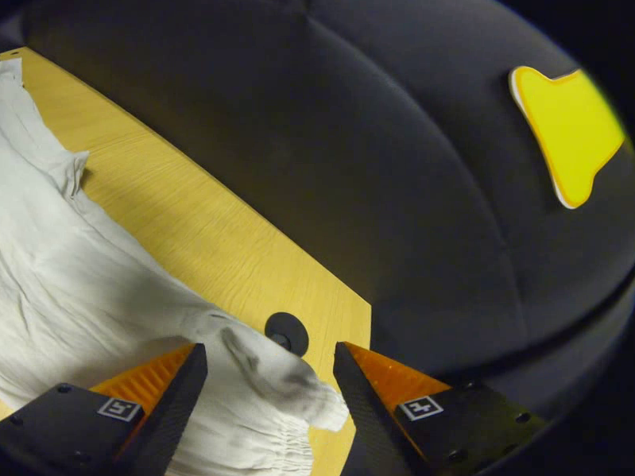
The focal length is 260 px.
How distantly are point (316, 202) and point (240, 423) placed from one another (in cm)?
24.4

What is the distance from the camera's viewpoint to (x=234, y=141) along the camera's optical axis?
0.237 metres

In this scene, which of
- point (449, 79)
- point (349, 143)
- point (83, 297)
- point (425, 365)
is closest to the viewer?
point (83, 297)

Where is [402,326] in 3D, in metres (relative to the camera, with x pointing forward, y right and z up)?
(0.377, 0.143, -0.158)

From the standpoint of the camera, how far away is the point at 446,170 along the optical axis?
0.676 feet

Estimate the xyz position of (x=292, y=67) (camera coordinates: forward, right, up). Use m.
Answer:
(0.166, -0.011, 0.158)

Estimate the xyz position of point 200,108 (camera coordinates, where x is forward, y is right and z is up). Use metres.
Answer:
(0.210, -0.112, 0.152)

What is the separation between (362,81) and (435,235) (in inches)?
7.39

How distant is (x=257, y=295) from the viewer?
230mm

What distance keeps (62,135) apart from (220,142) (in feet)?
0.652

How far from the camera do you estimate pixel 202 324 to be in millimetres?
165

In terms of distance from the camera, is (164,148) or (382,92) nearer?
(382,92)

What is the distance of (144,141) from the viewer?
24.5 cm

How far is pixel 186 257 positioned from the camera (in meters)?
0.199

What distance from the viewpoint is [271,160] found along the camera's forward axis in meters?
0.244

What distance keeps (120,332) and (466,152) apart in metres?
0.310

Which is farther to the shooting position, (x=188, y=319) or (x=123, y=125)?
(x=123, y=125)

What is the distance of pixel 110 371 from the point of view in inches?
3.81

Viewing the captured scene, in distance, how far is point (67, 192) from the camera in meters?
0.127

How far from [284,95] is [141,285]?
0.211 m

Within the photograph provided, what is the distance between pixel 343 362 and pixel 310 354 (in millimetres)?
108

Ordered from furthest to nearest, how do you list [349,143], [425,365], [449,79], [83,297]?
[425,365], [349,143], [449,79], [83,297]

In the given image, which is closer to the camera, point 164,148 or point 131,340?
point 131,340
